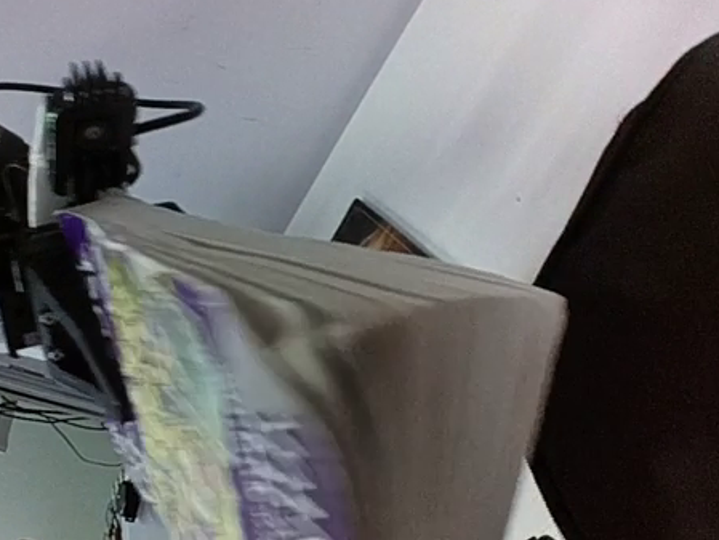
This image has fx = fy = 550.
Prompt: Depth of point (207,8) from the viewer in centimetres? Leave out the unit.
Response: 59.9

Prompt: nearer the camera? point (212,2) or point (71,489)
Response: point (212,2)

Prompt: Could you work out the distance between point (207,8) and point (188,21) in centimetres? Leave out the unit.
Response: 2.8

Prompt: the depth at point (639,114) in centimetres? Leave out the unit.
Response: 27.4

